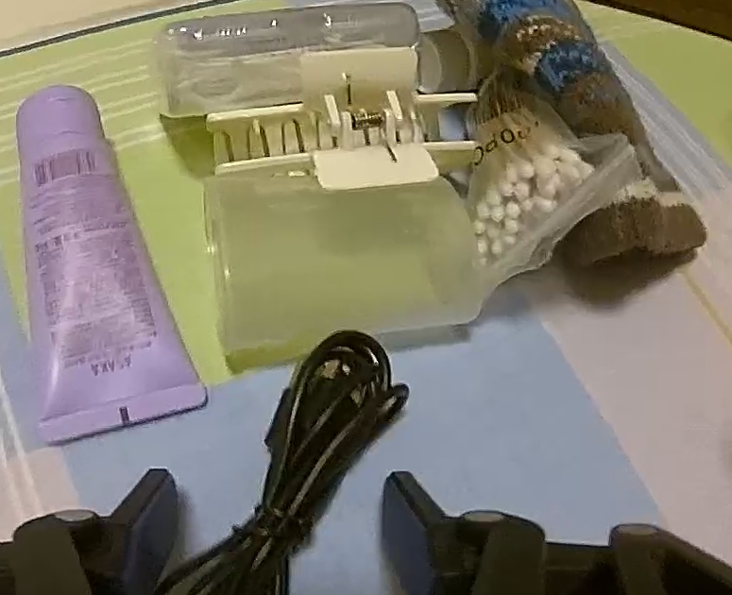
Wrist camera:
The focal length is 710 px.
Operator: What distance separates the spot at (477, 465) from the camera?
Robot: ~7.4in.
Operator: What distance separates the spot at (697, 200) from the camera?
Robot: ~10.6in.
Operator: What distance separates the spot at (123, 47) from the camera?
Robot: ~10.1in.
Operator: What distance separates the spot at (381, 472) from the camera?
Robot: ~7.2in.
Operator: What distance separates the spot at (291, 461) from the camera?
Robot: ~6.4in.
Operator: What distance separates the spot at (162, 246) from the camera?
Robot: ~8.3in.
